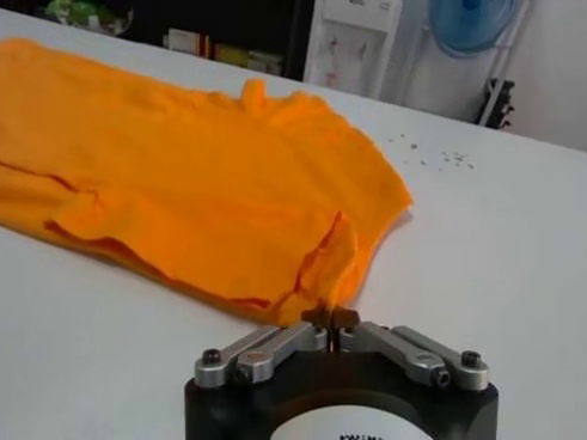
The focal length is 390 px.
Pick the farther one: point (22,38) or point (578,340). point (22,38)
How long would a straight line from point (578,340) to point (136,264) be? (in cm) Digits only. 29.1
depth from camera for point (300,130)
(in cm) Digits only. 43.7
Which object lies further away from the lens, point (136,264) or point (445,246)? point (445,246)
